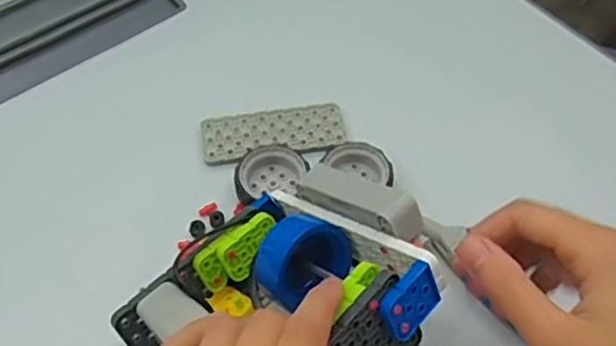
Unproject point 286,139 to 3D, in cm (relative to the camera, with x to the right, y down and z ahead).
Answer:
(-1.5, -2.3, 45.5)

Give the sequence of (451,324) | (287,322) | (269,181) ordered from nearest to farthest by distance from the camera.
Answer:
1. (287,322)
2. (451,324)
3. (269,181)

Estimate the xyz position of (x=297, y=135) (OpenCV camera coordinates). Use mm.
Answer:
(-7, -26, 458)

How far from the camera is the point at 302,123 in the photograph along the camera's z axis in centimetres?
46.4

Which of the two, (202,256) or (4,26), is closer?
(202,256)

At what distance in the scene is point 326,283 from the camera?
0.284 m

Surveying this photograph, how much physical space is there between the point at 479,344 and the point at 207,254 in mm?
162

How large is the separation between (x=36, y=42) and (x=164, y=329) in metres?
0.324

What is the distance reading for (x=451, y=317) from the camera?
1.239 feet

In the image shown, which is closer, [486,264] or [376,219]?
[486,264]

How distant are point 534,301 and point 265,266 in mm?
129

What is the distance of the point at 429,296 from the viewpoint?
1.007 feet

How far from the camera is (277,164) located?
0.442 m

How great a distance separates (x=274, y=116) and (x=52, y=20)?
22.6 cm

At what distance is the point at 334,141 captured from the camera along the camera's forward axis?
0.453m

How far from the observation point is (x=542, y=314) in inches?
11.04

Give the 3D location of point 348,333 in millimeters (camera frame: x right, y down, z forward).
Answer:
(18, 70, 283)

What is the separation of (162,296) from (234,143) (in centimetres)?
14.6

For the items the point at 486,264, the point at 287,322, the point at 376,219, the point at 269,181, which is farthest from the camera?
the point at 269,181

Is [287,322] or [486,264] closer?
[287,322]

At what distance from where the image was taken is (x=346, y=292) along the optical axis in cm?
29.2

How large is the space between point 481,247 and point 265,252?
0.352 feet

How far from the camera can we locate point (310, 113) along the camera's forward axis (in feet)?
1.539
